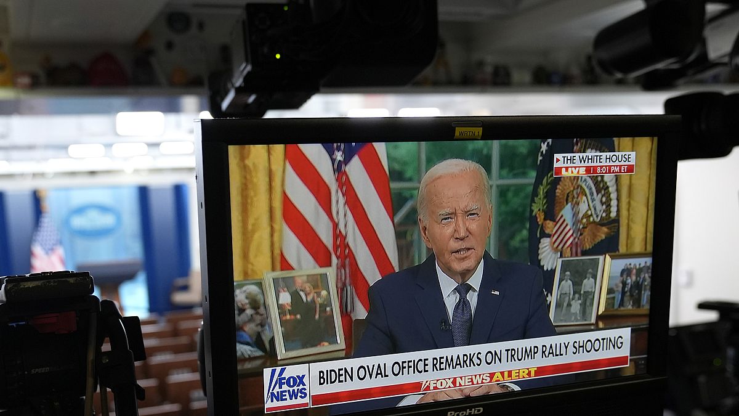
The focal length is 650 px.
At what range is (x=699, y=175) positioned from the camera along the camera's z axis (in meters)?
6.11

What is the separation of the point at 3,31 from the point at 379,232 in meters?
3.23

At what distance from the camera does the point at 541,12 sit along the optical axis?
359 cm

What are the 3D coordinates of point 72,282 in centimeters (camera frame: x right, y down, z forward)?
(-49, 12, 107)

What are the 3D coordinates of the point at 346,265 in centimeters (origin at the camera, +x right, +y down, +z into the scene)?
(-4, 9, 102)

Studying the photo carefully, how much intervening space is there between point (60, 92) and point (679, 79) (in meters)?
3.15

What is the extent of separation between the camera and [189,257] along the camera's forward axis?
35.4 ft

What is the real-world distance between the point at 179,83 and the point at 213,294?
9.49ft

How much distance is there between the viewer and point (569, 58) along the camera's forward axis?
4.38m

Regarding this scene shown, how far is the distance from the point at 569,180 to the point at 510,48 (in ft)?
10.7

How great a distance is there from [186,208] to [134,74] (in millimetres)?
7420

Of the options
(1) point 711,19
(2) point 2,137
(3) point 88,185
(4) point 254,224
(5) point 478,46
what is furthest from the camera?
(3) point 88,185

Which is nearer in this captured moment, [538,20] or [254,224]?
[254,224]

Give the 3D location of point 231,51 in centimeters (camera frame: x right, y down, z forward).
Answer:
(-45, -51, 211)

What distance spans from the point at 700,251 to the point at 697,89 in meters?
2.23

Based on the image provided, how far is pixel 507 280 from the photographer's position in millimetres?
1094

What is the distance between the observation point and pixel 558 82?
430 cm

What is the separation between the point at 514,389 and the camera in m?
1.13

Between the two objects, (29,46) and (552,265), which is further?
(29,46)

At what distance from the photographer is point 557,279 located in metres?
1.12

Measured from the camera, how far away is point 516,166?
108 cm

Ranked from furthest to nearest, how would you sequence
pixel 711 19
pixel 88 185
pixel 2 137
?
pixel 88 185, pixel 2 137, pixel 711 19

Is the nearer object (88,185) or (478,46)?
(478,46)
